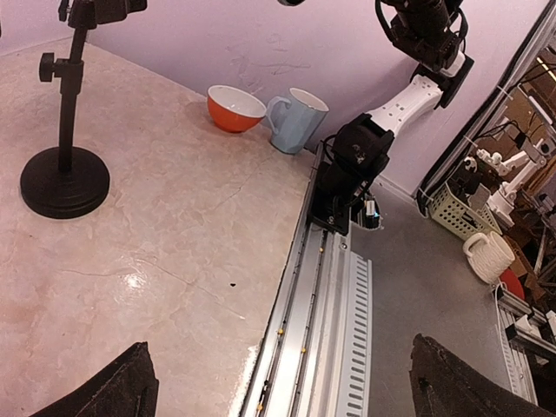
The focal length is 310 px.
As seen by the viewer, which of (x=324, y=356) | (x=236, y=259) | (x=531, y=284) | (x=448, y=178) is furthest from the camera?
(x=531, y=284)

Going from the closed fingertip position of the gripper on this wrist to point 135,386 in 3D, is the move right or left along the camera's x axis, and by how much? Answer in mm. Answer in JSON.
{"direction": "left", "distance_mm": 47}

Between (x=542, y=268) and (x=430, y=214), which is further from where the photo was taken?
(x=542, y=268)

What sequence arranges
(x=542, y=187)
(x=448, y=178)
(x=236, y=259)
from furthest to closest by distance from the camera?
(x=542, y=187), (x=448, y=178), (x=236, y=259)

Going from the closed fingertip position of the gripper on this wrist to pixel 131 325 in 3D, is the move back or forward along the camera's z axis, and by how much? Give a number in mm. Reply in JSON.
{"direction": "forward", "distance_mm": 138}

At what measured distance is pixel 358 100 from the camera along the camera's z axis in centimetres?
64.1

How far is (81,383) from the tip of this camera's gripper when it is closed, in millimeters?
192

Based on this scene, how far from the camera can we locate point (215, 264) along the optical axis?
0.326 m

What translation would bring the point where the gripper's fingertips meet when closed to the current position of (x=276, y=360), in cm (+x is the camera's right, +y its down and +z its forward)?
(-0.3, 9.5, 17.7)

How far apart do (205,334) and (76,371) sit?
0.121 m

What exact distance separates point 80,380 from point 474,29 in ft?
2.730

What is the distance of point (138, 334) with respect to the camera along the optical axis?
23.0 cm

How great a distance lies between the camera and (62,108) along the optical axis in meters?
0.235

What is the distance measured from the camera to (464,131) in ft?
2.002

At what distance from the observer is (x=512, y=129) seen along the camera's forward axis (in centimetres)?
55.8

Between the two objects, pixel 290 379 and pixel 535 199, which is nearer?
pixel 290 379

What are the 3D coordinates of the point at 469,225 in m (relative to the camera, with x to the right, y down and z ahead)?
(0.471, 0.041, 0.658)

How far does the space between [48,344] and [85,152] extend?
235mm

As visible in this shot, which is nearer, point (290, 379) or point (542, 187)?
point (290, 379)

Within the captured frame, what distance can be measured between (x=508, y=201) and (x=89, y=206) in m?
1.362

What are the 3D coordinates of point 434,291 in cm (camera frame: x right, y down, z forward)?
(27.1, 14.3, 47.5)

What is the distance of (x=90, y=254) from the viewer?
260 mm

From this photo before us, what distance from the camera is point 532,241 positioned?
2739 mm

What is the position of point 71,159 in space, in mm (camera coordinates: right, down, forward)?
(-237, -57, 293)

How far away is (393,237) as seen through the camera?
1.759 ft

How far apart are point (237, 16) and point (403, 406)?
2.480 ft

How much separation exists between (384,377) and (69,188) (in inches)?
16.13
